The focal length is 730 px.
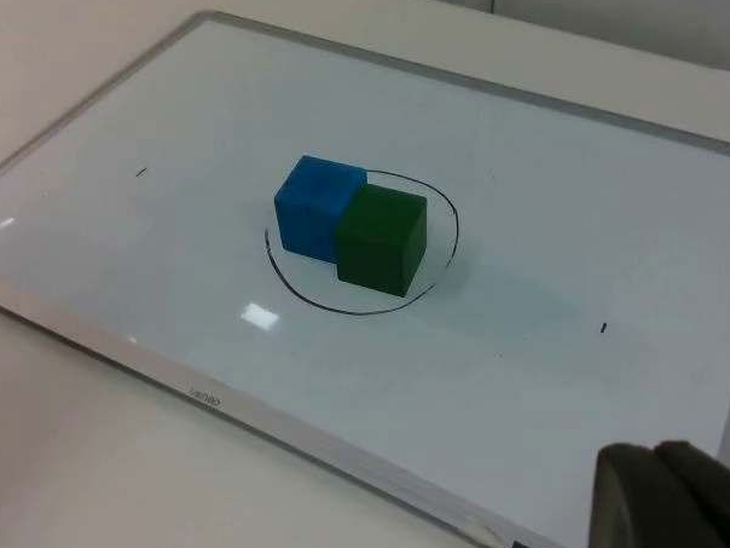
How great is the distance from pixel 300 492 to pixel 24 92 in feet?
1.63

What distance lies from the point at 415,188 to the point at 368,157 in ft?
0.18

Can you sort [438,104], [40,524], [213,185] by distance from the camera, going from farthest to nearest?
[438,104] → [213,185] → [40,524]

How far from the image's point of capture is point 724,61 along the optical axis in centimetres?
71.6

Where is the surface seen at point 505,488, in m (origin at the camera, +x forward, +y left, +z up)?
(0.402, -0.077, -0.117)

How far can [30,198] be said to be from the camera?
592 mm

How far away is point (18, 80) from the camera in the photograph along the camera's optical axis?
0.71 m

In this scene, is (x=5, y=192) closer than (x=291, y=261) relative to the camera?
No

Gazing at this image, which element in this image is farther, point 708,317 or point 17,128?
point 17,128

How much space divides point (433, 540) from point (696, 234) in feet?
0.97

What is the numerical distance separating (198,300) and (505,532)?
25.5 centimetres

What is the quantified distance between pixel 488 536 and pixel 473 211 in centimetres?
25.4

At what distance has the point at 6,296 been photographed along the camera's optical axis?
1.709 ft

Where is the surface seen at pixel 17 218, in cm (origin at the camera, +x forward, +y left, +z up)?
(57.7, 26.9, 4.3)

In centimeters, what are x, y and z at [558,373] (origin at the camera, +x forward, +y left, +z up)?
(45.2, -11.9, -6.1)

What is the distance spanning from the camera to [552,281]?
0.50 metres

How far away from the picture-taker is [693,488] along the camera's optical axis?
10.0 centimetres

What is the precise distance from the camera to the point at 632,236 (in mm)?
529

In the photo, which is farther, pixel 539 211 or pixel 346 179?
pixel 539 211

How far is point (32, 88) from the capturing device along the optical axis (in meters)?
0.70

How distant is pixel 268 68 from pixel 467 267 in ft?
1.03

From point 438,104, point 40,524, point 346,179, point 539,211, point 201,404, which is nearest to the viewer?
point 40,524

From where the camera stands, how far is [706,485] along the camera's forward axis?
0.329 ft
